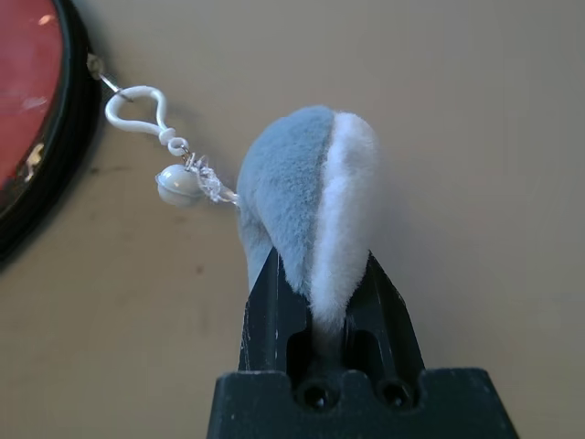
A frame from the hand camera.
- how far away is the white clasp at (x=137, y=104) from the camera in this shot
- That's 187 millimetres.
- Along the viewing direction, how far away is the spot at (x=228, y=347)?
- Its depth is about 175 millimetres.
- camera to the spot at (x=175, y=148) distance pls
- Roughly 182 millimetres.
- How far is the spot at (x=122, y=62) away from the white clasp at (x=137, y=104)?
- About 25 millimetres, straight-line.
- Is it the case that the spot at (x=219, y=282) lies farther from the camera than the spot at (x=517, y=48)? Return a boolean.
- false
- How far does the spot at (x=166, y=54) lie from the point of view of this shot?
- It's 193 millimetres away.
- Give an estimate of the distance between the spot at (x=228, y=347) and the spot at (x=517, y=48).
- approx 257 millimetres
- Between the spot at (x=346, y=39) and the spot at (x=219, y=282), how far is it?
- Just about 158 millimetres.
